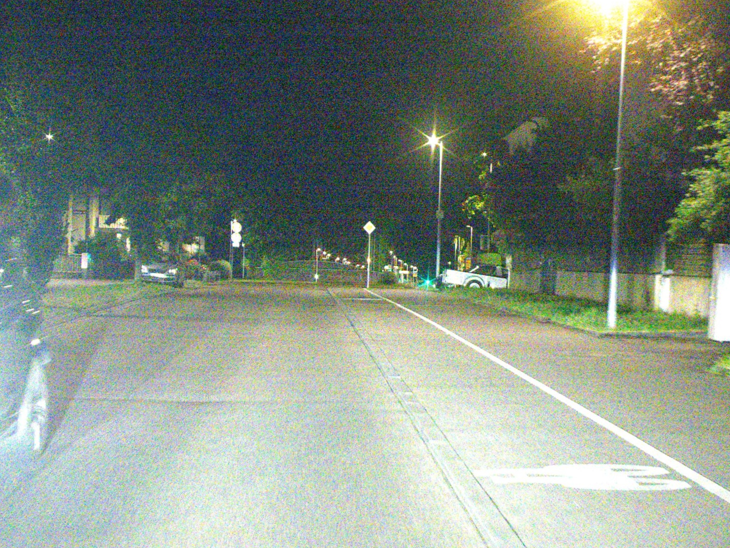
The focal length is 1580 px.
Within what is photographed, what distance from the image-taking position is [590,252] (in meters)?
43.9

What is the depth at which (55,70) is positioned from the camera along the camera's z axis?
32854 mm

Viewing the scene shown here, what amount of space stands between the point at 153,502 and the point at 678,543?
127 inches

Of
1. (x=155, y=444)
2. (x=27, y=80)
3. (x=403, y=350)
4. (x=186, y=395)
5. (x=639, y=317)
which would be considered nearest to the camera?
(x=155, y=444)

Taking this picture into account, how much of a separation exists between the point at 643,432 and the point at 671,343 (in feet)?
42.7

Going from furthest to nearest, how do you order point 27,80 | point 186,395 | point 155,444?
point 27,80
point 186,395
point 155,444

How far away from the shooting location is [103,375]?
60.1ft

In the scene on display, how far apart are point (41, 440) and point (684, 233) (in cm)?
1907

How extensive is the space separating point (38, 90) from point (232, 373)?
1600 centimetres

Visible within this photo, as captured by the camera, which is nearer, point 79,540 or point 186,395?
point 79,540

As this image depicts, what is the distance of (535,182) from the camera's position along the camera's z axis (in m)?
52.0

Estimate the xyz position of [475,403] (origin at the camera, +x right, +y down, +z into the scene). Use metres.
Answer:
(1.05, 1.23, 15.19)

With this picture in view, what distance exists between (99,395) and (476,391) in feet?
12.7

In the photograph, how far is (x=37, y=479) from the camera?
1042 centimetres

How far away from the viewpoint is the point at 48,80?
33225mm

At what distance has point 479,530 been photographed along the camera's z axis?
28.8 feet

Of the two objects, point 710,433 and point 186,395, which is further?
point 186,395

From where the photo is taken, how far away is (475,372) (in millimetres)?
18898

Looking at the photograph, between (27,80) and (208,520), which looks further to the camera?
(27,80)

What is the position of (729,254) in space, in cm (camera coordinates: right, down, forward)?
(605, -33, 2636)

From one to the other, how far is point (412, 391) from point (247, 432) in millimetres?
3844

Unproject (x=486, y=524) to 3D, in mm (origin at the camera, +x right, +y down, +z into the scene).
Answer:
(669, 1367, 8735)

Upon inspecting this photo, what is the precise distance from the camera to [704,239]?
28.4 m
